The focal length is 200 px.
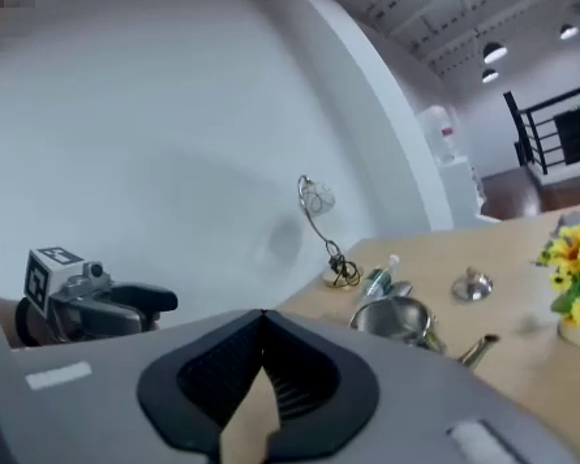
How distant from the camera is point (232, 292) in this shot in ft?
2.08

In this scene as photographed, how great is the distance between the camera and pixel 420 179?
98.9cm

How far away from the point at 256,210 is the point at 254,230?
0.07 meters

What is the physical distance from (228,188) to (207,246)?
218 millimetres

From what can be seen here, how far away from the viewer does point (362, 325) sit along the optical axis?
239 millimetres

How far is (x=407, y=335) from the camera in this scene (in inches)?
7.62

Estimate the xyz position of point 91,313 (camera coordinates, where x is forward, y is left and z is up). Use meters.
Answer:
(0.133, 0.193, -0.087)

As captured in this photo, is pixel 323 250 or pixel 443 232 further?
pixel 323 250

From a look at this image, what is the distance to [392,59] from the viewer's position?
2483 mm

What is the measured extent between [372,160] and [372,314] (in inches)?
40.76

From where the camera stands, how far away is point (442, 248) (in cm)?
56.4

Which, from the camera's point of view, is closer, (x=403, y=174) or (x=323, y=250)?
(x=323, y=250)

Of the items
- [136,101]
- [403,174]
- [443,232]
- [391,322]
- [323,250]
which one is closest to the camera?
[391,322]

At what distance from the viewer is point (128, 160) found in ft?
1.56

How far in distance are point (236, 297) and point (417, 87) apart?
14.072ft

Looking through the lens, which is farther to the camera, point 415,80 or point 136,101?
point 415,80

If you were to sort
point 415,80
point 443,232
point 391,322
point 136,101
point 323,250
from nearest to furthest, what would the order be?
point 391,322 → point 136,101 → point 443,232 → point 323,250 → point 415,80

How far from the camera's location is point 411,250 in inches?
25.82

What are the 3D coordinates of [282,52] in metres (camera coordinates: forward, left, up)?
(0.882, 0.017, 1.032)

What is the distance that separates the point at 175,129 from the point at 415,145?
4.149 ft

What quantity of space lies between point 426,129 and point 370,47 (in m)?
0.75

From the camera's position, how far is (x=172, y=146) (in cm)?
55.7

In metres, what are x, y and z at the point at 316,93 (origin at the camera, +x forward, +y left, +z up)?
(0.975, -0.167, 0.788)
